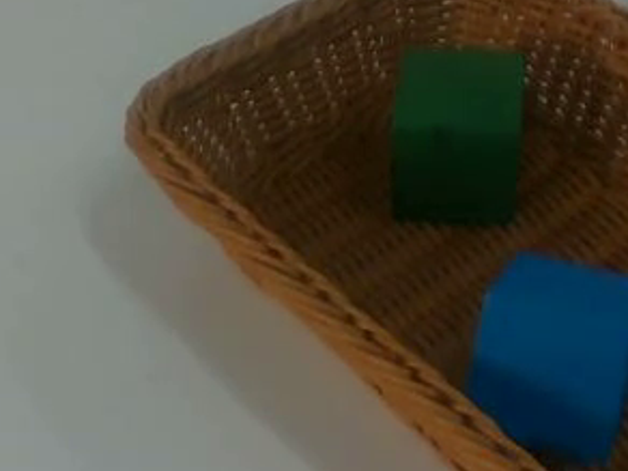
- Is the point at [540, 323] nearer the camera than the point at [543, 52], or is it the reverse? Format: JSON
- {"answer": "point at [540, 323]"}
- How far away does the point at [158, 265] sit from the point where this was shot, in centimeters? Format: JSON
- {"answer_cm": 54}
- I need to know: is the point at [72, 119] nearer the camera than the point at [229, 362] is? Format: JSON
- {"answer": false}
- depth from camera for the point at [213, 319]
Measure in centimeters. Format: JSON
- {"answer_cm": 52}
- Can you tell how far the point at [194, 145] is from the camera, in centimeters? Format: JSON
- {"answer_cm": 53}
